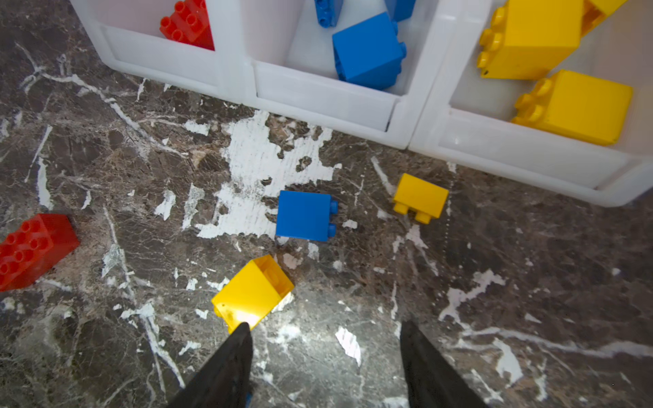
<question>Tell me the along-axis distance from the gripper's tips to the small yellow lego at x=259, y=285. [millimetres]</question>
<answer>50 mm.</answer>
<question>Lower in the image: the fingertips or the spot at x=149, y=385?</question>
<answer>The spot at x=149, y=385.</answer>
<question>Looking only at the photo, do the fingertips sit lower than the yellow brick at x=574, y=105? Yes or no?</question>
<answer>Yes.</answer>
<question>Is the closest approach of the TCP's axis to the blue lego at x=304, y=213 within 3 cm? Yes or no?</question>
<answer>Yes.</answer>
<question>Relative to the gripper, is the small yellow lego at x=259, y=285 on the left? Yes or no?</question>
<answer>Yes.</answer>
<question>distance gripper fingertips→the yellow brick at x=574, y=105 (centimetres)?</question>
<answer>18.1 cm.</answer>
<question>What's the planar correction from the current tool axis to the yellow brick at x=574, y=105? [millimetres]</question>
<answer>Right 145 mm, up 76 mm.</answer>
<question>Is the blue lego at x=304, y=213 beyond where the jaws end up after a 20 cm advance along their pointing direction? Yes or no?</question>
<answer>No.</answer>
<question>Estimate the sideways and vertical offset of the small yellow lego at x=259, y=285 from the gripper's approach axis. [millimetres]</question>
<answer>Left 41 mm, down 24 mm.</answer>
